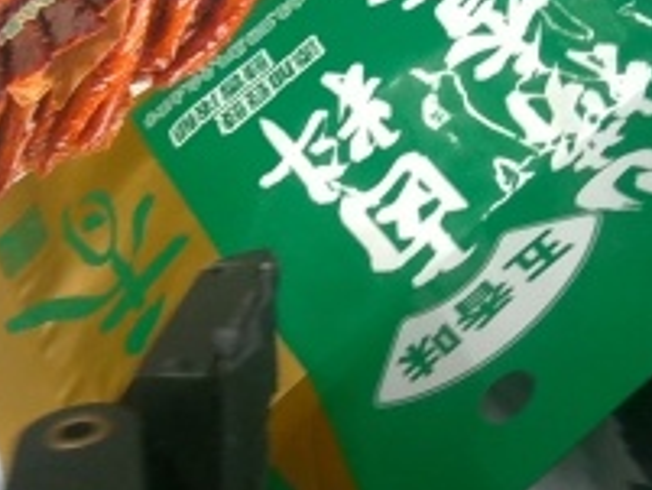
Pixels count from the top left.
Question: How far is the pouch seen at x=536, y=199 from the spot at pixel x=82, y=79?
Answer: 11.8 cm.

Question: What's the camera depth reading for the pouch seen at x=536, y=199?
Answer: 11.5 cm.

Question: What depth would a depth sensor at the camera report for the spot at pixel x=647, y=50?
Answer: 11.9 cm.

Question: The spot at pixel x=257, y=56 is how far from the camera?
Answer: 15.4 cm.

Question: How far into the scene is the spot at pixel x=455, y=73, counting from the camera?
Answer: 13.1 cm.

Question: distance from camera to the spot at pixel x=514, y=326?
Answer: 10.6 cm.

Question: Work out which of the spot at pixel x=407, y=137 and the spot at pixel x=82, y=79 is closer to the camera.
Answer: The spot at pixel x=407, y=137.

